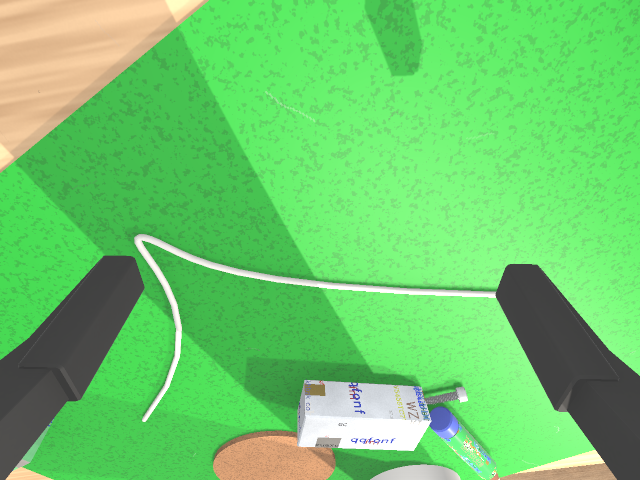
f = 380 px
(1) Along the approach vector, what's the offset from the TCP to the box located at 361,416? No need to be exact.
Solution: 5 cm
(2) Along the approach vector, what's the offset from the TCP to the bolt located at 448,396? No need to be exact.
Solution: 7 cm
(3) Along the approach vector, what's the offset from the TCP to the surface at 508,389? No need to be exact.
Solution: 8 cm
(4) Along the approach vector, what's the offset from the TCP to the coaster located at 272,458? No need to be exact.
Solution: 7 cm
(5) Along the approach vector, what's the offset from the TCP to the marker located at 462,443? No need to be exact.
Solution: 6 cm
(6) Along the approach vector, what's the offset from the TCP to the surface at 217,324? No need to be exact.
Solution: 7 cm
